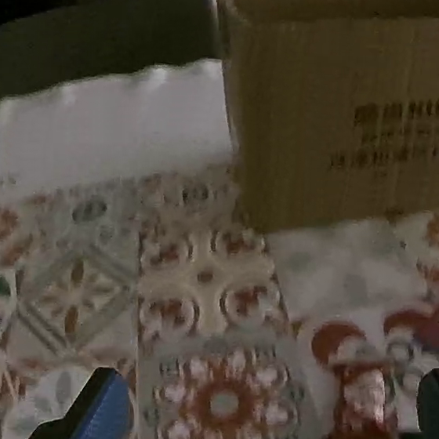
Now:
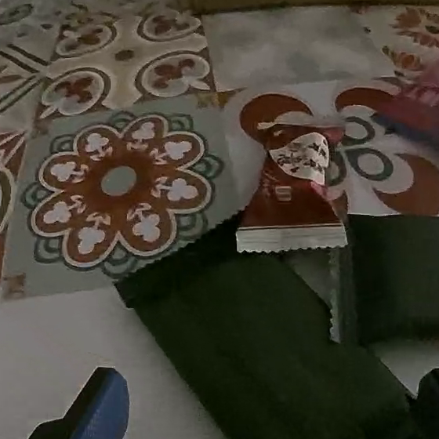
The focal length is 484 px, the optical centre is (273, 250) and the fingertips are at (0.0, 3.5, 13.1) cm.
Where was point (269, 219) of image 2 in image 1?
out of view
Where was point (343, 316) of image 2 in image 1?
out of view
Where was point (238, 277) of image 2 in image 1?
out of view
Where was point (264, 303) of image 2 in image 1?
out of view
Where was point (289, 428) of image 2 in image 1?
out of view
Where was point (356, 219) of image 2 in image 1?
[406, 436]
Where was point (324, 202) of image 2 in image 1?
[384, 431]
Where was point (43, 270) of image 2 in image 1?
out of view
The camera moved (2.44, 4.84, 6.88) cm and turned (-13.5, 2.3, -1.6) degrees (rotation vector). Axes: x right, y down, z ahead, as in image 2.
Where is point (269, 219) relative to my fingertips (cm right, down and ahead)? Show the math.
Match in image 1: out of view, so can't triangulate
Depth ≈ 15.2 cm
Right of the camera = (x − centre x) × depth ÷ focal length = (269 − 273) × 15.2 ÷ 484 = -0.1 cm
Down from the camera = (y − centre y) × depth ÷ focal length = (219 − 250) × 15.2 ÷ 484 = -1.0 cm
Offset = (right, down, depth) − fingertips = (-0.1, -1.0, 15.2) − (0.0, 3.5, 13.1) = (-0.1, -4.5, 2.1) cm
Between the fingers? no
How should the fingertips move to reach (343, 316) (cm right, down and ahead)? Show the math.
Match in image 1: out of view, so can't triangulate
Depth ≈ 13.9 cm
Right of the camera = (x − centre x) × depth ÷ focal length = (343 − 273) × 13.9 ÷ 484 = 2.0 cm
Down from the camera = (y − centre y) × depth ÷ focal length = (316 − 250) × 13.9 ÷ 484 = 1.9 cm
Offset = (right, down, depth) − fingertips = (2.0, 1.9, 13.9) − (0.0, 3.5, 13.1) = (2.0, -1.6, 0.8) cm
Between the fingers? maybe
